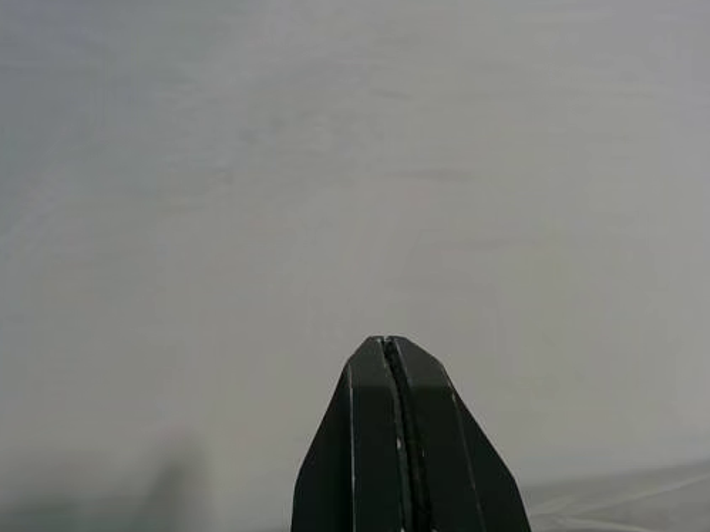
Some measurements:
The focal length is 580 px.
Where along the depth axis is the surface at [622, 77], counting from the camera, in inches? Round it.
19 inches
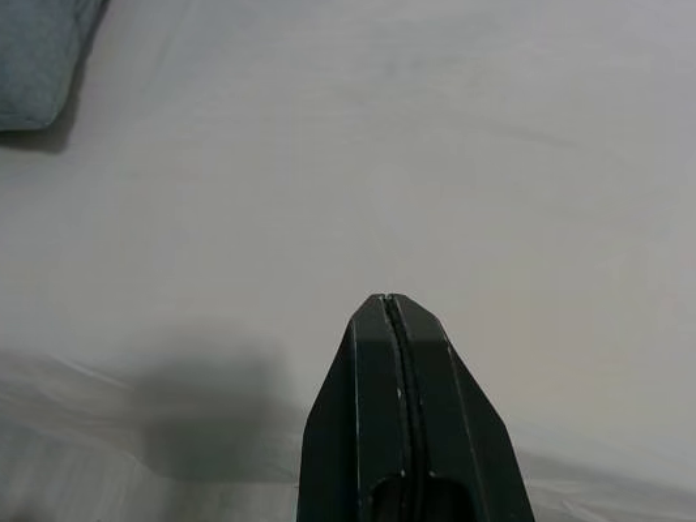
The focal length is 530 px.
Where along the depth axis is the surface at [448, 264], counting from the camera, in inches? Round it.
12 inches
